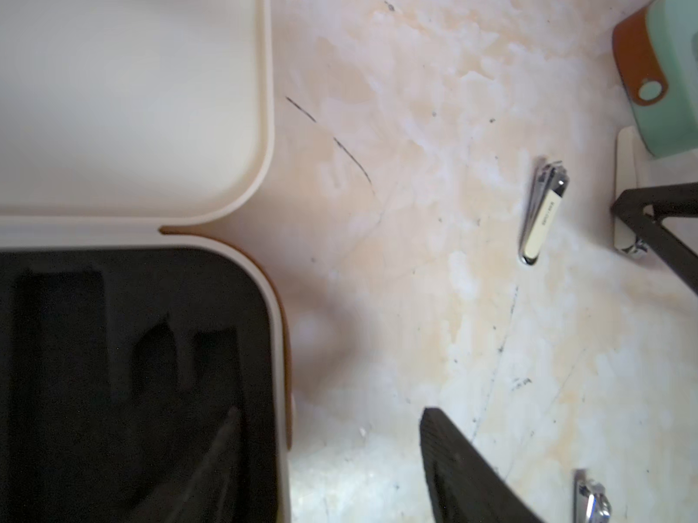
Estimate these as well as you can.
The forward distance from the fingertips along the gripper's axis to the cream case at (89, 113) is 37 millimetres.
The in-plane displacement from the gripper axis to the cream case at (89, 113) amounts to 74 millimetres to the left and 85 millimetres up.
